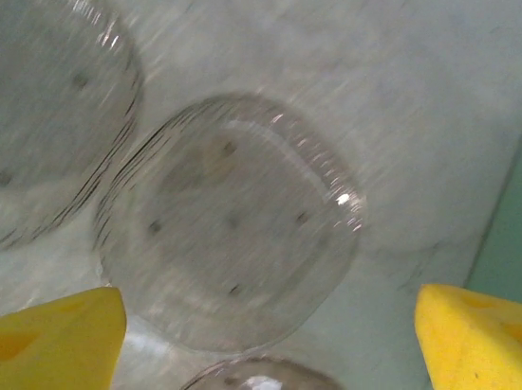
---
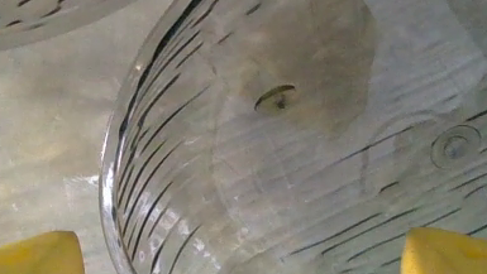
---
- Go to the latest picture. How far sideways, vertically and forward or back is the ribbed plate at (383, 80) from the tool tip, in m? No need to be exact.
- 0.03 meters right; 0.02 meters up; 0.02 meters forward
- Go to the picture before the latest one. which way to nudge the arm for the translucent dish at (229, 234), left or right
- left
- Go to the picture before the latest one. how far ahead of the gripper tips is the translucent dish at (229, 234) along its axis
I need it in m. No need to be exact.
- 0.12 meters
